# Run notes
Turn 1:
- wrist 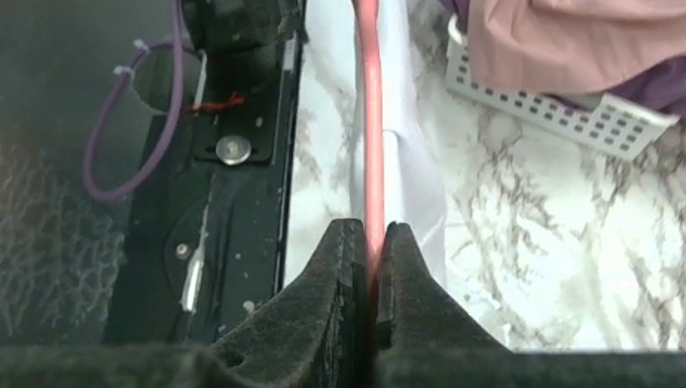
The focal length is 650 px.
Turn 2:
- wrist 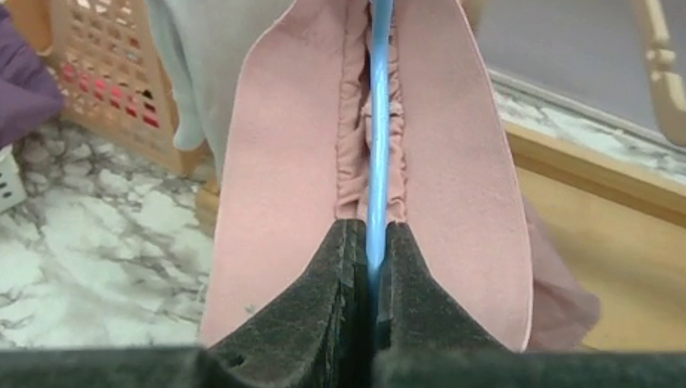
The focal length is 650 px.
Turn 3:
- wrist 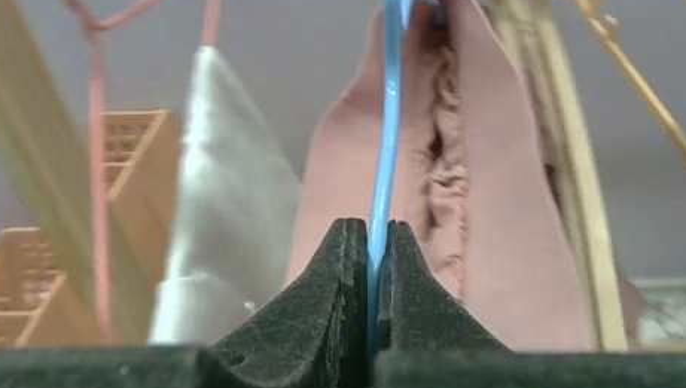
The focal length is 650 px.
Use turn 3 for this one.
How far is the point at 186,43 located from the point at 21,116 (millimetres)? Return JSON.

{"estimate_mm": 296}

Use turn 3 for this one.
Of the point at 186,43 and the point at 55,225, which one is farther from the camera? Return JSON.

{"estimate": "point at 186,43"}

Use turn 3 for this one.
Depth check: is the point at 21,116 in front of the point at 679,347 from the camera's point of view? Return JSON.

{"estimate": true}

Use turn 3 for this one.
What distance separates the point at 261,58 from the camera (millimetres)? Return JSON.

{"estimate_mm": 599}

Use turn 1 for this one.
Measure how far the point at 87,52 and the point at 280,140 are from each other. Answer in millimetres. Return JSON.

{"estimate_mm": 218}

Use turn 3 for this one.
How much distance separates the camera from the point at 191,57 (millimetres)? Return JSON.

{"estimate_mm": 607}

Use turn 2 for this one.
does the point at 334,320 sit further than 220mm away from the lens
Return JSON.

{"estimate": false}

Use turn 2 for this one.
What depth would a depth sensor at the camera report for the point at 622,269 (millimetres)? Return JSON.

{"estimate_mm": 639}

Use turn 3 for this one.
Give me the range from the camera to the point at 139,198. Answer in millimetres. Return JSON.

{"estimate_mm": 579}

